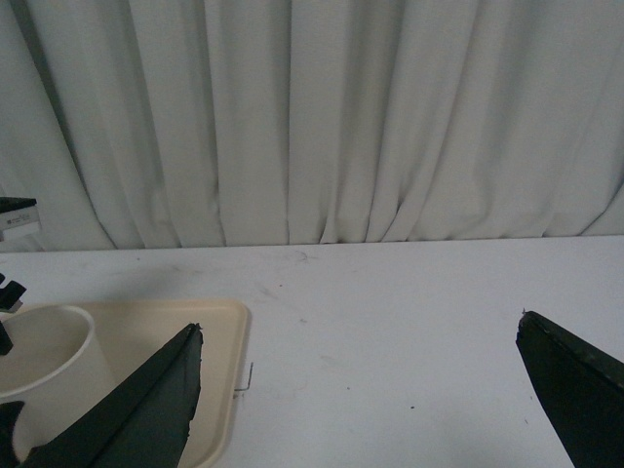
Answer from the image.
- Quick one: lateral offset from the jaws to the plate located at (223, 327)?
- To be in line with the plate located at (223, 327), the fingertips should slide 0.115 m to the left.
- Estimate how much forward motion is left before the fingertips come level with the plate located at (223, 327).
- Measured along the approach axis, the fingertips are short of the plate located at (223, 327) by 0.272 m.
